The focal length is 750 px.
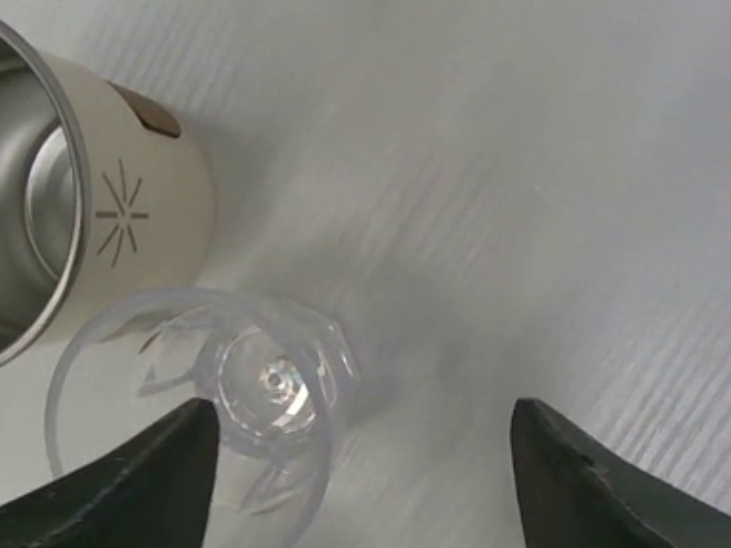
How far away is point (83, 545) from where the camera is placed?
8.0cm

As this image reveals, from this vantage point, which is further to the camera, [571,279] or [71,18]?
[71,18]

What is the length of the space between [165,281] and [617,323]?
4.85 inches

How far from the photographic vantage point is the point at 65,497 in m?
0.093

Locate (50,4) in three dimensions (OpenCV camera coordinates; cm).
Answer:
(-9.6, -8.2, 23.3)

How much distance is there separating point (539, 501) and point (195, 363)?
0.416 ft

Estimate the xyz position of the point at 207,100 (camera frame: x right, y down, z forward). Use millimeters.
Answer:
(-47, -51, 225)

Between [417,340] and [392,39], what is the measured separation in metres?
0.086

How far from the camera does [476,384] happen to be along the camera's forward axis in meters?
0.214

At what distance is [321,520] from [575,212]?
118 mm

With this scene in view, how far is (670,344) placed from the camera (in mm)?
203

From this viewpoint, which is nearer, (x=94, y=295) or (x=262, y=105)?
(x=94, y=295)

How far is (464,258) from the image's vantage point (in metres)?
0.212

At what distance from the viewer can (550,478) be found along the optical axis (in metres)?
0.118

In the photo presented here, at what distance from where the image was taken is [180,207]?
194mm

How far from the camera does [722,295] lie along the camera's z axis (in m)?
0.199

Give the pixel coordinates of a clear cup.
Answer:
(229, 419)

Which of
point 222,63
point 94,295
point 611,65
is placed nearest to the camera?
point 94,295
